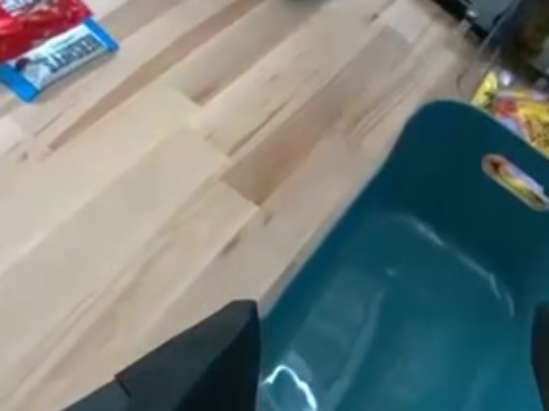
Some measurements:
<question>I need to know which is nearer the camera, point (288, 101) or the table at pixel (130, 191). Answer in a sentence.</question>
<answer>Looking at point (288, 101) and the table at pixel (130, 191), the camera sits closer to the table at pixel (130, 191).</answer>
